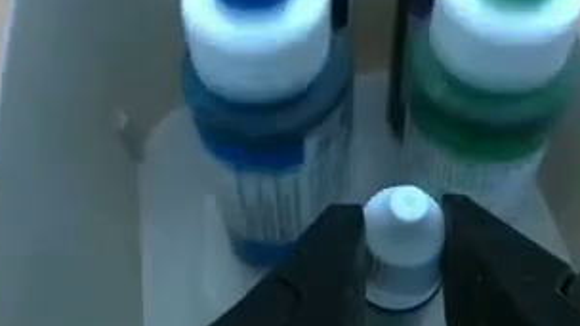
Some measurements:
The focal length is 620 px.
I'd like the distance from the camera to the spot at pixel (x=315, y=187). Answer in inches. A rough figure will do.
6 inches.
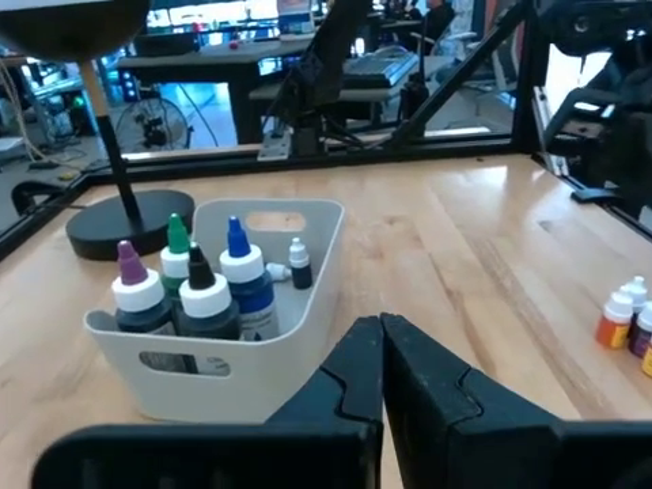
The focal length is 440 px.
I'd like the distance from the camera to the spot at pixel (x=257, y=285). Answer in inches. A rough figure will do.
11 inches.
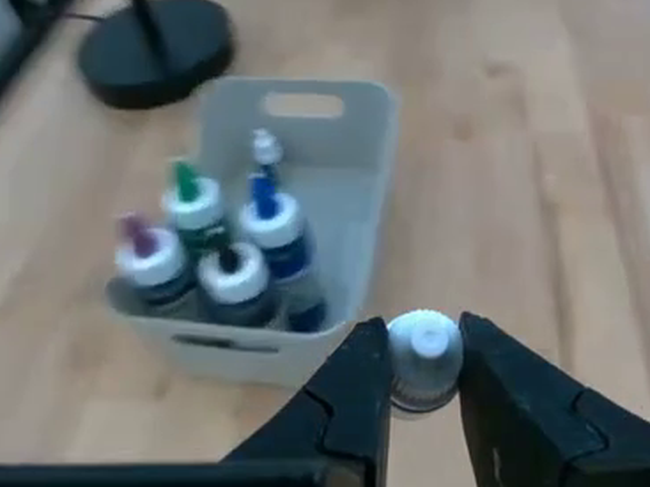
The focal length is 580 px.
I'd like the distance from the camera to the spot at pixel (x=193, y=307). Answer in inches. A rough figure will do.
12 inches.
